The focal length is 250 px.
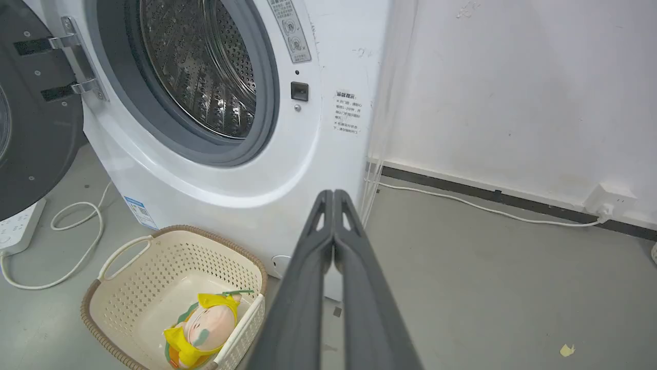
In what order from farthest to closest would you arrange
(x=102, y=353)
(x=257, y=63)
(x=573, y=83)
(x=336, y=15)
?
(x=573, y=83), (x=102, y=353), (x=257, y=63), (x=336, y=15)

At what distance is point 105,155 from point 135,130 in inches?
5.44

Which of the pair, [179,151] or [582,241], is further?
[582,241]

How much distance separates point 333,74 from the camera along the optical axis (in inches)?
10.63

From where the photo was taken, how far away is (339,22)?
0.240m

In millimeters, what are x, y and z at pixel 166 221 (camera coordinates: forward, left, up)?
(638, 413, -102)

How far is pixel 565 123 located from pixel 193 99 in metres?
0.954

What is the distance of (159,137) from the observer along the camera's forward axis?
47.5 cm

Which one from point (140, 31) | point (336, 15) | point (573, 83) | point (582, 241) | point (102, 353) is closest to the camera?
point (336, 15)

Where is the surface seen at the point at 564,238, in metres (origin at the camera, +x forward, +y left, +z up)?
(0.743, -0.731, -0.173)

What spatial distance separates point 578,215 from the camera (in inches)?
30.45

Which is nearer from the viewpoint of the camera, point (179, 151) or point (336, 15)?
point (336, 15)

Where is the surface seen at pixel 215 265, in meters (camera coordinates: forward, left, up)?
(0.597, 0.267, -0.200)

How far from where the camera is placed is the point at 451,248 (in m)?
0.717

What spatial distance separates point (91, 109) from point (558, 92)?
1082 mm

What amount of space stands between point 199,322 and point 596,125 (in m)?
1.045

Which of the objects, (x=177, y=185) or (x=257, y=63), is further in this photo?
(x=177, y=185)

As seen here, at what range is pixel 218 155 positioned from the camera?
44.3 centimetres

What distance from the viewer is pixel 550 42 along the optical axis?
1.920 feet

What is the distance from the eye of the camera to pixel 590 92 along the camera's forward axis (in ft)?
2.005

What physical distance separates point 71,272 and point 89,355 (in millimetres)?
250

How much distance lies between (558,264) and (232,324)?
2.779ft

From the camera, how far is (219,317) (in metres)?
0.422
